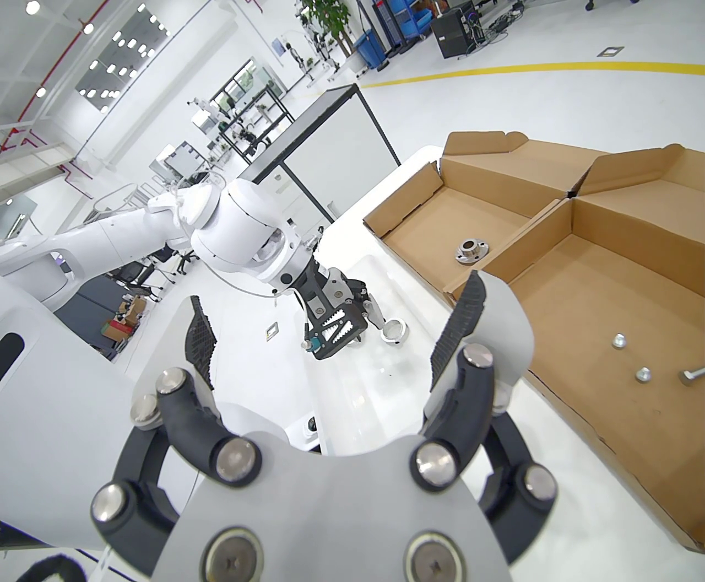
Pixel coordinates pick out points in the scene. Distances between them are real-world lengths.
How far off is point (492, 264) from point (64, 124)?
23.487 ft

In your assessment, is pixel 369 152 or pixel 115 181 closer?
pixel 369 152

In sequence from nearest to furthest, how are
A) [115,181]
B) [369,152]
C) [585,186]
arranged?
[585,186] < [369,152] < [115,181]

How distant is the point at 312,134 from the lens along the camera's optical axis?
3.010 ft

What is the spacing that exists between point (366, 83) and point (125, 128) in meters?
4.42

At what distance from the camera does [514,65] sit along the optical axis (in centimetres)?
205.2

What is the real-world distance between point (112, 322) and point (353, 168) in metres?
4.56

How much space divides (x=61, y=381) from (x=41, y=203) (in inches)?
273.69

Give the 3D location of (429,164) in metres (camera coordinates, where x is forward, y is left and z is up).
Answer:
(0.603, -0.217, 0.277)

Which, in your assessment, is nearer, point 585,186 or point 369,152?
point 585,186

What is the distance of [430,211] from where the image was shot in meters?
0.60

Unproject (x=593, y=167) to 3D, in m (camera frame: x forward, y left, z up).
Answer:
(0.324, -0.349, 0.157)

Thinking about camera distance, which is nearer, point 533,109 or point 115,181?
point 533,109

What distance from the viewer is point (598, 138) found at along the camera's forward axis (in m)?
1.21

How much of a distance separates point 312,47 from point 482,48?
3.27m

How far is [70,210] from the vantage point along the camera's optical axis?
4.95 m

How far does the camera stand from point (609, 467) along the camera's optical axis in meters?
0.22

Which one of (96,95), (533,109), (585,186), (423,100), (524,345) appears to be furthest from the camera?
(96,95)

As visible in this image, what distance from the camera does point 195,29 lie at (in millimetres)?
4218

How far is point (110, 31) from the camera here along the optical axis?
3824 mm

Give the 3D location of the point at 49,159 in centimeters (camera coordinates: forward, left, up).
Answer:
(443.8, 511.5, 224.2)

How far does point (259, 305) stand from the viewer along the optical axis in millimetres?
2310

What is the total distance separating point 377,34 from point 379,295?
548.8cm
